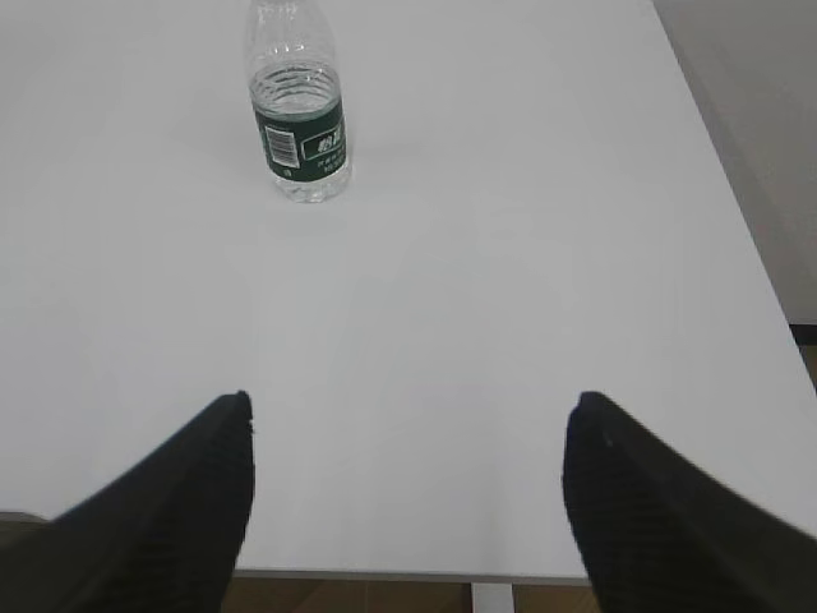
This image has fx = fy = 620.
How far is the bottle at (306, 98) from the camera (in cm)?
39.3
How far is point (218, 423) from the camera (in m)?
0.100
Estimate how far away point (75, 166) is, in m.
0.469
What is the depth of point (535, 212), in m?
0.452
